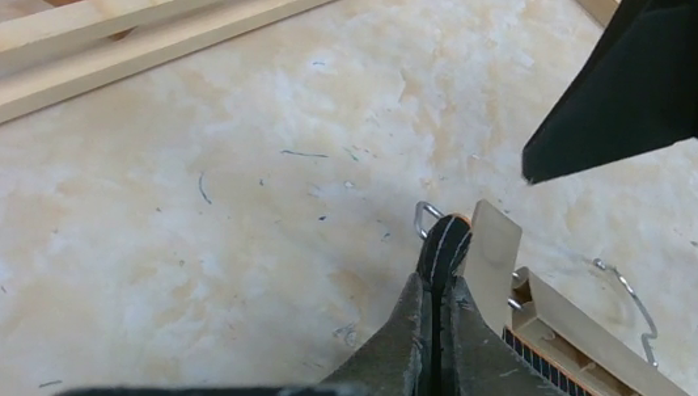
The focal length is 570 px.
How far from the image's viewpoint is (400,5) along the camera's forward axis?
15.35 inches

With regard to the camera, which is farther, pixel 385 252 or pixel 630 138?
pixel 385 252

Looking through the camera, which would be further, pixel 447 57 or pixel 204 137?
pixel 447 57

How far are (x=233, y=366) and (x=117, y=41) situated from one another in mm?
165

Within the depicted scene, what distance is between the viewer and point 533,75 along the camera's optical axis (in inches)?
15.32

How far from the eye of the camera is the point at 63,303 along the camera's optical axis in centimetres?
24.9

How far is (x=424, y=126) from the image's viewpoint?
1.122 feet

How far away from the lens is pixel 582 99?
18.7 cm

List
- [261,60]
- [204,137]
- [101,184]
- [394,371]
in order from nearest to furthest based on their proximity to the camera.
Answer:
[394,371]
[101,184]
[204,137]
[261,60]

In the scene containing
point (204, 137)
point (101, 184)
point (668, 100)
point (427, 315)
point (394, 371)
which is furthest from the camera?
point (204, 137)

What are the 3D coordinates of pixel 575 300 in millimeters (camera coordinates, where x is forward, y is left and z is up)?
(305, -129, -58)

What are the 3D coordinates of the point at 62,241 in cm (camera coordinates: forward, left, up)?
(26.2, 12.1, -1.9)

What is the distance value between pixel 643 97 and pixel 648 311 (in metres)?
0.174

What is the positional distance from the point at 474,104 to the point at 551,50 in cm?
9.8

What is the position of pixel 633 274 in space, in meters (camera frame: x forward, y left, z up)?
(0.323, -0.174, -0.047)

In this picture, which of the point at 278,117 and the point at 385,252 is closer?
the point at 385,252

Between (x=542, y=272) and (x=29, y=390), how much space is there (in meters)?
0.245

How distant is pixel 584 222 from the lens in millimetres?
334

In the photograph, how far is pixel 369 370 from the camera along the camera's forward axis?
0.086 m

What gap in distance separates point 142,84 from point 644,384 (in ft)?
0.918

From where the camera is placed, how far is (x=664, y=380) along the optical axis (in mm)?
227

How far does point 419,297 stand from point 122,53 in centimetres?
23.1

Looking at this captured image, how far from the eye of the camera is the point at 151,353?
0.808 feet
